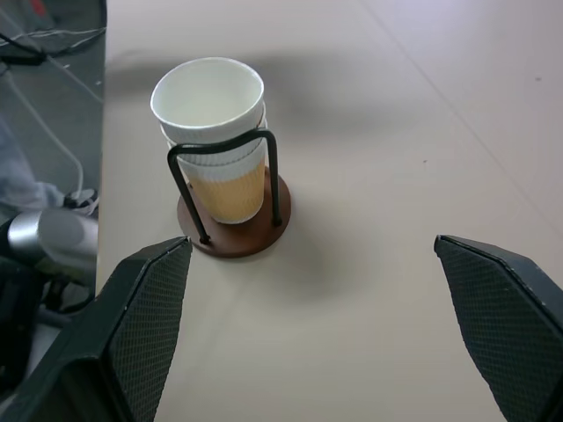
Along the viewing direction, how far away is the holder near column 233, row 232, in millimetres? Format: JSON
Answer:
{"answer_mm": 297}
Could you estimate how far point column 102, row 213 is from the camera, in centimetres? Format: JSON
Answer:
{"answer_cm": 32.5}
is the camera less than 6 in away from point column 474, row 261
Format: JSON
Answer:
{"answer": true}
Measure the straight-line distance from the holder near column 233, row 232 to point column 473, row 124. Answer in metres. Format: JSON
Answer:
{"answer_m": 0.286}
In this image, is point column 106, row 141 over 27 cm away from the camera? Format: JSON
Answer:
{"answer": true}
